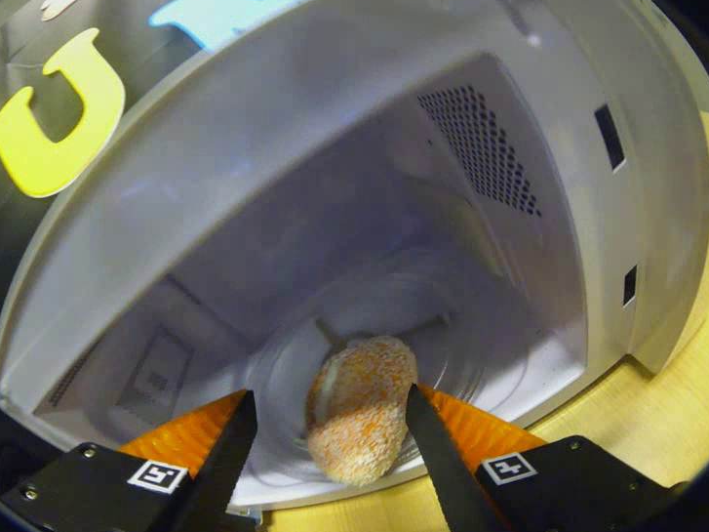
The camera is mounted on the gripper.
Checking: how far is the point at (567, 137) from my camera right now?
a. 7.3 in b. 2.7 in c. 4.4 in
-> b
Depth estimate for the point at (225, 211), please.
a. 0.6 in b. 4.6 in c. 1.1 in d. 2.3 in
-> d
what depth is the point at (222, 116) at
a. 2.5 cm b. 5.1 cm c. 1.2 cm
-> b
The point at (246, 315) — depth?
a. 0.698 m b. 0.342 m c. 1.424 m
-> b
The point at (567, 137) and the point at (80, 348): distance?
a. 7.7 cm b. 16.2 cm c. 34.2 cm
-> b
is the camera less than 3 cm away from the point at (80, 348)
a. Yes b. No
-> b
